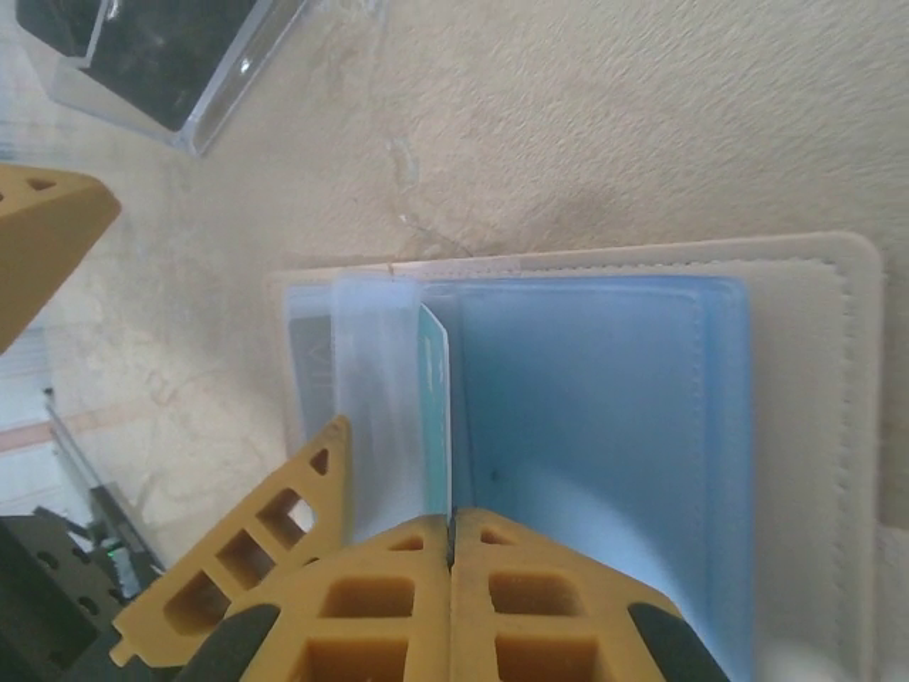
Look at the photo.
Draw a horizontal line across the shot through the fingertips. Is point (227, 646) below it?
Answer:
Yes.
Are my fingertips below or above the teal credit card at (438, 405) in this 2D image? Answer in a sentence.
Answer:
In the 2D image, the fingertips are below the teal credit card at (438, 405).
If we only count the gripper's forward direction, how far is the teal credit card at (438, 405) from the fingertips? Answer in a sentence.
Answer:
The forward distance from the fingertips along the gripper's axis to the teal credit card at (438, 405) is 3.9 cm.
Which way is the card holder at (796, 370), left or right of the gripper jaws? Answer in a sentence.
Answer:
To center on the card holder at (796, 370), the arm must translate right.
